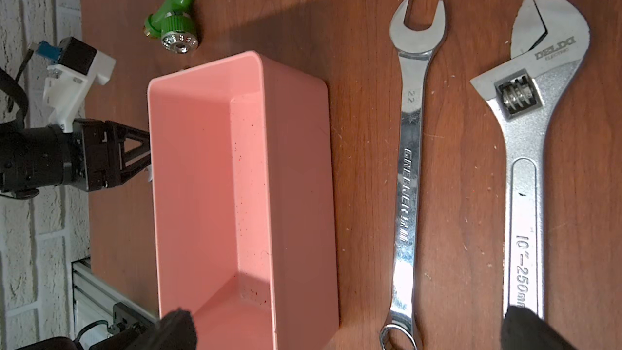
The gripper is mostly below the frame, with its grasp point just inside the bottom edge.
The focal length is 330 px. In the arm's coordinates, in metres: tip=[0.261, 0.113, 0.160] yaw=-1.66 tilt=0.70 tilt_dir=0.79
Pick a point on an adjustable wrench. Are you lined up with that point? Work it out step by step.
Adjustable wrench: at (520, 90)
Where the gripper would land, going straight down: (478, 218)
Gap right in the image ≈ 0.025 m
Gap up in the image ≈ 0.078 m
Image right, in the arm's axes = (cos(yaw), sin(yaw)) = (cos(-1.66), sin(-1.66)) = (-0.089, -0.996)
Image up, in the arm's axes = (-sin(yaw), cos(yaw)) = (0.996, -0.089)
Move = gap right × image right + gap up × image up = 0.025 × (-0.089, -0.996) + 0.078 × (0.996, -0.089) = (0.075, -0.032) m
New position = tip + move = (0.261, 0.113) + (0.075, -0.032) = (0.336, 0.081) m
Distance to move = √(0.075² + (-0.032)²) = 0.082 m
Lined up (within 0.02 m)? 0.082 ≥ 0.02, so no
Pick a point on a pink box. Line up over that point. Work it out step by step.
Pink box: at (237, 114)
Where the gripper would land, going straight down: (478, 218)
Gap right in the image ≈ -0.251 m
Gap up in the image ≈ 0.071 m
Image right, in the arm's axes = (cos(yaw), sin(yaw)) = (cos(-1.66), sin(-1.66)) = (-0.089, -0.996)
Image up, in the arm's axes = (-sin(yaw), cos(yaw)) = (0.996, -0.089)
Move = gap right × image right + gap up × image up = -0.251 × (-0.089, -0.996) + 0.071 × (0.996, -0.089) = (0.093, 0.244) m
New position = tip + move = (0.261, 0.113) + (0.093, 0.244) = (0.354, 0.357) m
Distance to move = √(0.093² + 0.244²) = 0.261 m
Lined up already (within 0.02 m)? 0.261 ≥ 0.02, so no
